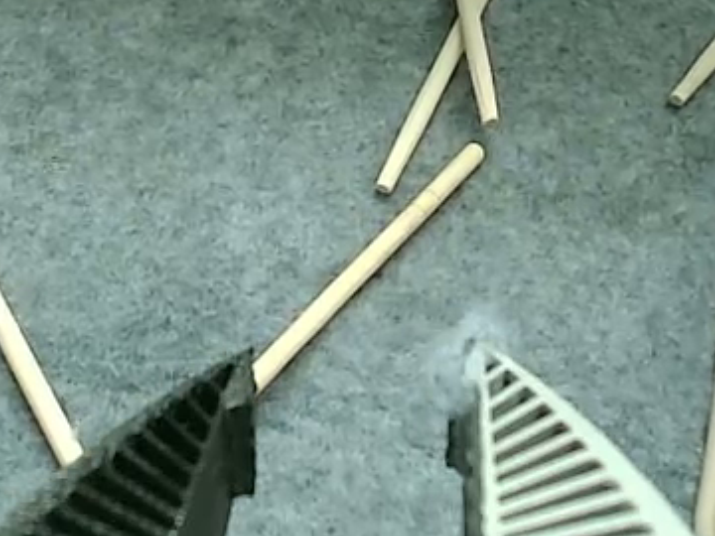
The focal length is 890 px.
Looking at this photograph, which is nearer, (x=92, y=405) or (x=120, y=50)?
(x=92, y=405)

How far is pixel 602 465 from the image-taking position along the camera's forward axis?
0.101 meters

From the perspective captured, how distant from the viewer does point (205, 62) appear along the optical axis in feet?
0.793

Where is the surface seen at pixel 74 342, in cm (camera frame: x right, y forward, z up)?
(-6.7, 20.8, -1.8)

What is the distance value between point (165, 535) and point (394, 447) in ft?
0.380

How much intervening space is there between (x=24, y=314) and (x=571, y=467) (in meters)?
0.149

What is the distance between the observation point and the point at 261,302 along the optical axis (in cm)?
21.5

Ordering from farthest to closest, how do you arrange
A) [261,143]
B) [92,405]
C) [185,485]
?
[261,143], [92,405], [185,485]

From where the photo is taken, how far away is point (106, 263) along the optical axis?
0.709 ft

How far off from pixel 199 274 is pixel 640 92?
130 mm

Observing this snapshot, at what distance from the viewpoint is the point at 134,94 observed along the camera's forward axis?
0.236 meters

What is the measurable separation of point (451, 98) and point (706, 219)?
0.072 meters

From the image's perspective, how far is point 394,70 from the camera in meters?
0.246

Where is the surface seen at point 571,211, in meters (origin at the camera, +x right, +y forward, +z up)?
(0.054, 0.233, 0.015)

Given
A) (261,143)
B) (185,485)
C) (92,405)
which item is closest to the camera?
(185,485)

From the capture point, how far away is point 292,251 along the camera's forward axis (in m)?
0.221

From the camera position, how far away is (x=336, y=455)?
20.3 cm

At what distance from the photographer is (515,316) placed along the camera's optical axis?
8.68 inches

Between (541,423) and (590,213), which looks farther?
(590,213)

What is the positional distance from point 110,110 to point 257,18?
4.9cm

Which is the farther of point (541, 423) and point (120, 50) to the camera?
point (120, 50)

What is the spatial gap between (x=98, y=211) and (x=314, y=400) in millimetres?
72

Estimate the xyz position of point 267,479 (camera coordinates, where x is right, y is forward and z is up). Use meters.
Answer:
(-0.020, 0.200, -0.047)
